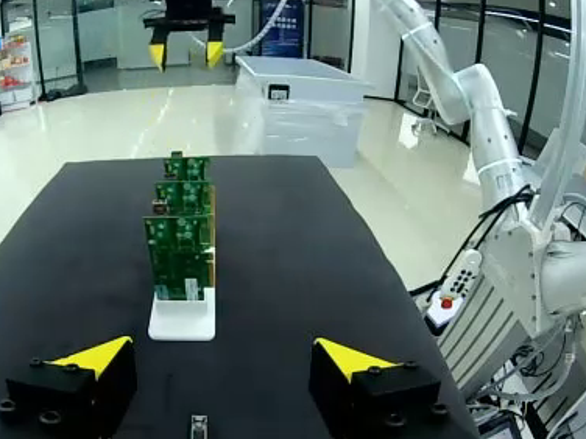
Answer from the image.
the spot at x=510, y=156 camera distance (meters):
0.64
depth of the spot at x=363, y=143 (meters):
3.48
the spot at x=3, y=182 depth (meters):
2.01
